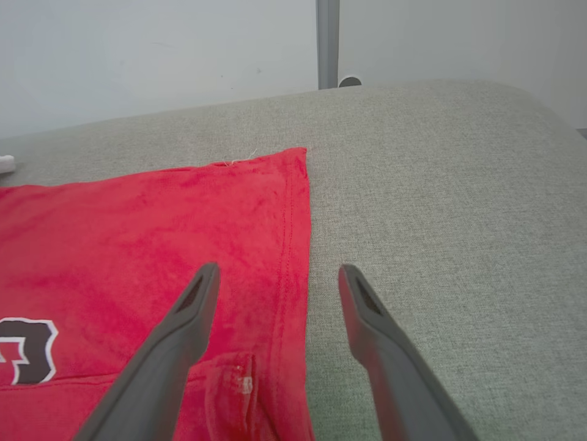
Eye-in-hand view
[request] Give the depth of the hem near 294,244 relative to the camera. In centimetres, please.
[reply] ~19.8 centimetres
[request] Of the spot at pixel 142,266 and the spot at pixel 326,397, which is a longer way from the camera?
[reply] the spot at pixel 142,266
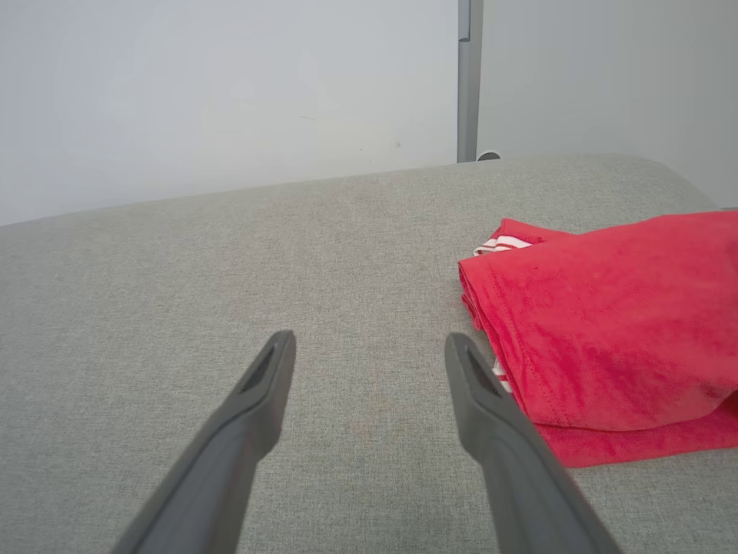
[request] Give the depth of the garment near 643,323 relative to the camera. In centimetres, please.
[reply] ~20.8 centimetres
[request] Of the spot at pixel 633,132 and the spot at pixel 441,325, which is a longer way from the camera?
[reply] the spot at pixel 633,132
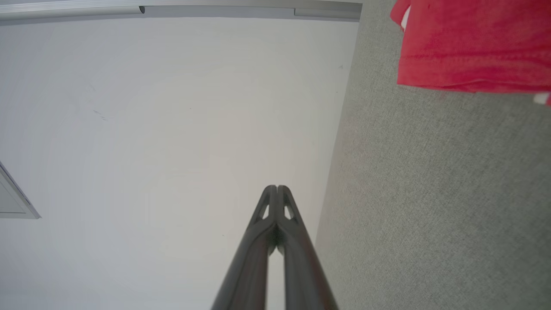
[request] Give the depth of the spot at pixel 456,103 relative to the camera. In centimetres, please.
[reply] ~14.3 centimetres
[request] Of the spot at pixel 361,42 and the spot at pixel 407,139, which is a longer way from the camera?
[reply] the spot at pixel 361,42
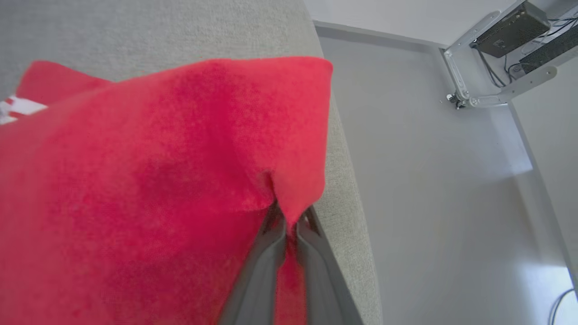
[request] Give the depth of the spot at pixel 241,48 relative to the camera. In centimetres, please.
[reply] ~22.2 centimetres
